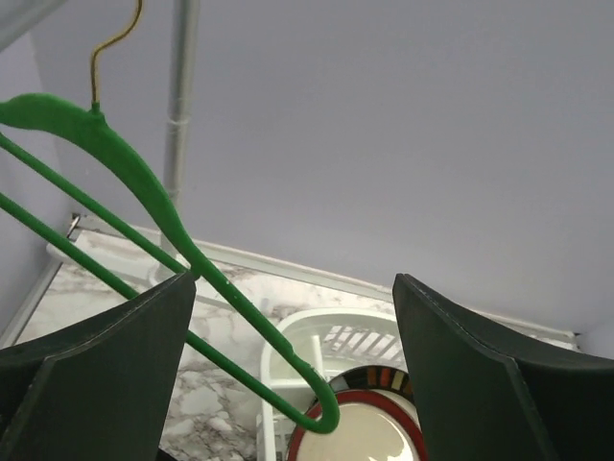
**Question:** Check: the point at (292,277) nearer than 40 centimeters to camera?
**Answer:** no

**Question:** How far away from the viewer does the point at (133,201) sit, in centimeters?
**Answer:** about 66.7 centimeters

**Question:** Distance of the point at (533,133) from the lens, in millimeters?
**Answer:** about 515 millimeters

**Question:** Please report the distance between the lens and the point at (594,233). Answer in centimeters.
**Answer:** about 65.6 centimeters

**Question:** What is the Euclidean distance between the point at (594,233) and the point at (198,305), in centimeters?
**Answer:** about 70.5 centimeters

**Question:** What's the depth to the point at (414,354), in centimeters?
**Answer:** about 12.3 centimeters

